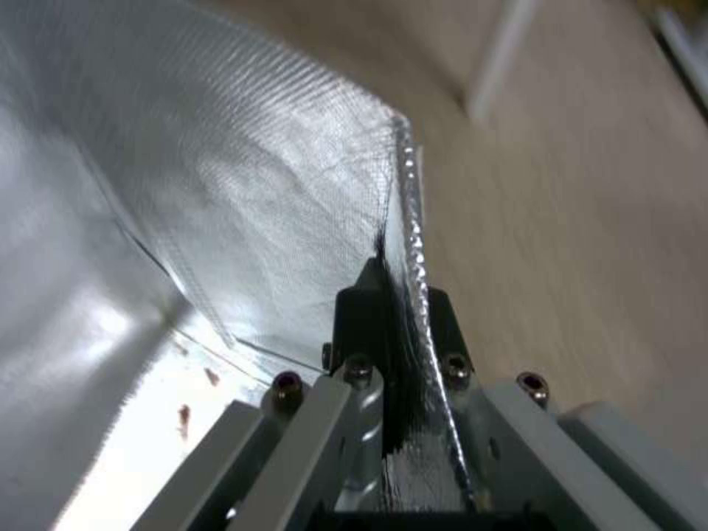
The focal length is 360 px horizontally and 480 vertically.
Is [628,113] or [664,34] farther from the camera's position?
[664,34]

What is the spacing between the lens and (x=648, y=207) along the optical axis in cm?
62.6

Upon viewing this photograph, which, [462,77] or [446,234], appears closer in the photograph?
[446,234]

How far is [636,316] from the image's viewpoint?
0.500m

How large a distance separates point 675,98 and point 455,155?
69.5 centimetres

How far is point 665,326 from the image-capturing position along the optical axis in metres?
0.502

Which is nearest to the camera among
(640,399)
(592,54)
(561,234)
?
(640,399)

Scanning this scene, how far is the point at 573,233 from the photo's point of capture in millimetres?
553

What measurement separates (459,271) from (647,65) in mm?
861

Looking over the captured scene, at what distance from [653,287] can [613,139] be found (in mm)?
286

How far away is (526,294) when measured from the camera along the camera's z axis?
1.563ft

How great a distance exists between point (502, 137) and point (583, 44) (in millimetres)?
477

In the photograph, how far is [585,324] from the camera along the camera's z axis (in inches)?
18.62

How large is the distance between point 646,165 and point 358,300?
32.19 inches

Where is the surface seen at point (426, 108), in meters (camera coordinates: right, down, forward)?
(0.126, -0.207, 0.625)

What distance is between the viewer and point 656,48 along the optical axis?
983 millimetres

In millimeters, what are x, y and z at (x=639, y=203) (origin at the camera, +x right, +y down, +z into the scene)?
(506, -83, 628)

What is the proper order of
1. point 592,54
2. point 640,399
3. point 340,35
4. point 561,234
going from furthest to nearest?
point 592,54
point 340,35
point 561,234
point 640,399

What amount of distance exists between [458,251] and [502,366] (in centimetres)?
12.9

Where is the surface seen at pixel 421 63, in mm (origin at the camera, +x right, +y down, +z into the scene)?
(129, -294, 691)

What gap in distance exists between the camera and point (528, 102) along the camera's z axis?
70.5cm

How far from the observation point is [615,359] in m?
0.457

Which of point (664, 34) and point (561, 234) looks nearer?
point (561, 234)
